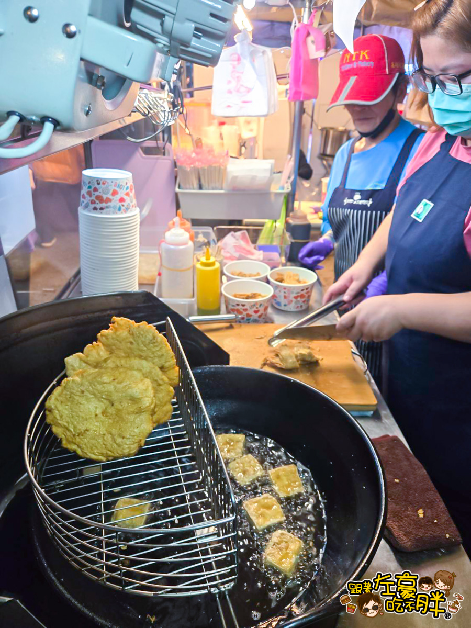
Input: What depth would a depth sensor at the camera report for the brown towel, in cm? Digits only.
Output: 77.9
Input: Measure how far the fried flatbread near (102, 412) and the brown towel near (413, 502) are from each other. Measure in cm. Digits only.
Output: 48.8
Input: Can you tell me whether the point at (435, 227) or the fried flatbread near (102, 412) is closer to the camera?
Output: fried flatbread near (102, 412)
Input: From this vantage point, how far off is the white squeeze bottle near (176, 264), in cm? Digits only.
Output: 130.4
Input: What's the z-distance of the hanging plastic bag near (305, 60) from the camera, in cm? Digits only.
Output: 153.3
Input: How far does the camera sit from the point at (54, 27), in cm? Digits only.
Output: 51.1
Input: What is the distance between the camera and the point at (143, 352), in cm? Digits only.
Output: 76.2
